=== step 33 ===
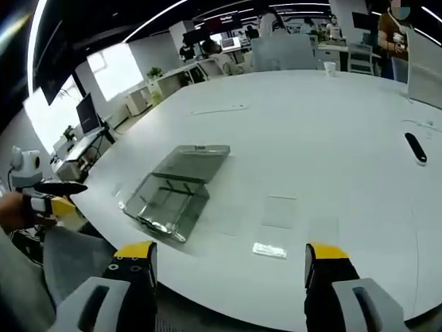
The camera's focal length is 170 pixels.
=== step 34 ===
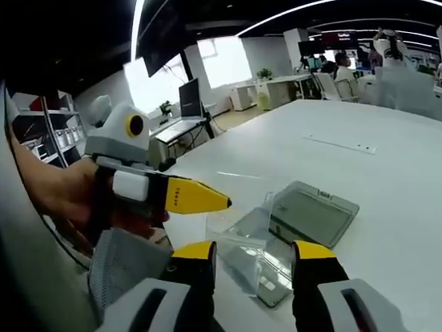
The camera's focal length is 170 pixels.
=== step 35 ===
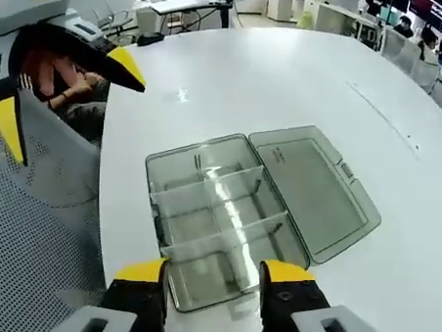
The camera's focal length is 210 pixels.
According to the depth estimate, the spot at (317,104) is 1.2 feet from the camera.
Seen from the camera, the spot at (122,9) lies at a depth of 8.9 feet.
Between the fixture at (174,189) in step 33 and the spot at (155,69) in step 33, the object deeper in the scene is the spot at (155,69) in step 33.
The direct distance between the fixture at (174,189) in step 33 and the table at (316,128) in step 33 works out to 1.3 feet.
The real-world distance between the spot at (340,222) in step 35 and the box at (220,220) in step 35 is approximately 0.4 feet.
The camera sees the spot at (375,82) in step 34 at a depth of 2.2 feet.
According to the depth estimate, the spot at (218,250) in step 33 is 0.8 feet from the camera.
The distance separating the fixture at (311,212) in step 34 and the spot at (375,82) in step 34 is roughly 3.8 feet.
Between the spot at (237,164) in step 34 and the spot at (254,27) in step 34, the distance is 19.7 feet.
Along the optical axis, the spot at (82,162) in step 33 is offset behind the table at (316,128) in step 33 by 7.9 feet.
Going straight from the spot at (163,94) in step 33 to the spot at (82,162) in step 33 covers 8.5 feet.
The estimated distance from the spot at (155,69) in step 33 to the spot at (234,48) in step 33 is 8.2 feet.
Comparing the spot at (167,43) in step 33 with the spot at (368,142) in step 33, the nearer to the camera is the spot at (368,142) in step 33.
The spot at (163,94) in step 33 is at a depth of 12.5 feet.
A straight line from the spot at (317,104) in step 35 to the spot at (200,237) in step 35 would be 1.1 feet long.
